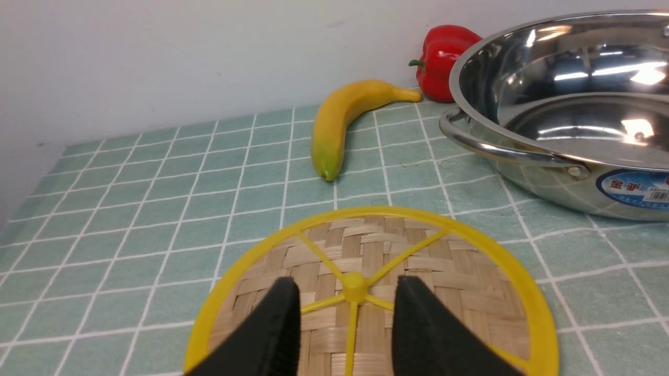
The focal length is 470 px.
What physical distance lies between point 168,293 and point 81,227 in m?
0.150

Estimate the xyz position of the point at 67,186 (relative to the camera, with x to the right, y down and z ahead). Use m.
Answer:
(-0.292, -0.008, 0.514)

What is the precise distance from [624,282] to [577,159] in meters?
0.083

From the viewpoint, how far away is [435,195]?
1.298 feet

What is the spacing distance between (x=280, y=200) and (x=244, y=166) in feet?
0.265

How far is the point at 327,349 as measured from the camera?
25.3 centimetres

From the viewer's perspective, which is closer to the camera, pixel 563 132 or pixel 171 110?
pixel 563 132

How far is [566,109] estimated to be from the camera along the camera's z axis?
1.485 feet

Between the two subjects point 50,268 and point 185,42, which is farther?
point 185,42

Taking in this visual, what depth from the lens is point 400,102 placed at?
1.794 ft

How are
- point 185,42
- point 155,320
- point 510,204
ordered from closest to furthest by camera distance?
1. point 155,320
2. point 510,204
3. point 185,42

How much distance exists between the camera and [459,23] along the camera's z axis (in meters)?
0.532

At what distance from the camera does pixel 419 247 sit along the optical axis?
310 mm

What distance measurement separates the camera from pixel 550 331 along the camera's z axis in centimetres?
25.9

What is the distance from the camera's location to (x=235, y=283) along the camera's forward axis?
12.87 inches

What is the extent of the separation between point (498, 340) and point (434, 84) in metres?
0.322

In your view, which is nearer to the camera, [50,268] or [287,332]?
[287,332]

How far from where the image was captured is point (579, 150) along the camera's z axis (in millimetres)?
414

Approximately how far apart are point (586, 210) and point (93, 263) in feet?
1.275

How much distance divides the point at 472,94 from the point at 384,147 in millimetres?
98

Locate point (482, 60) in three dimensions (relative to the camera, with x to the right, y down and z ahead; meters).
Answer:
(0.137, -0.125, 0.444)

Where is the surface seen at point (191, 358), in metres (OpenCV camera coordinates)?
(-0.085, 0.097, 0.279)

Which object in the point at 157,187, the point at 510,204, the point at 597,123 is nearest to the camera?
the point at 510,204
